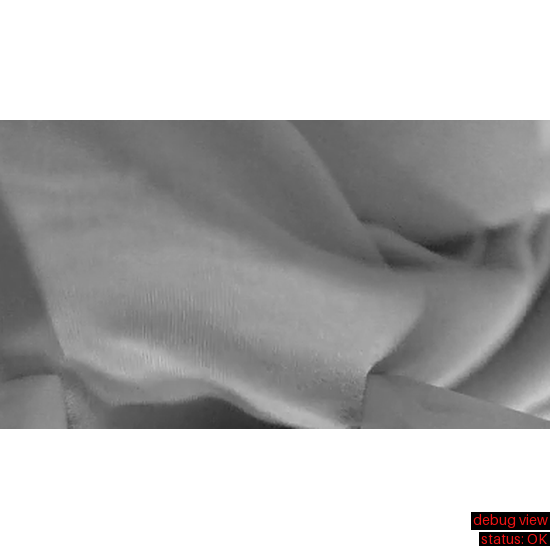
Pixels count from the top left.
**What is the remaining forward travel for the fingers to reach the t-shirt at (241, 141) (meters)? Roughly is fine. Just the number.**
0.01

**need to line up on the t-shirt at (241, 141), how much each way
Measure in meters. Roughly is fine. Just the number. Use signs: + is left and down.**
[0.00, -0.04]

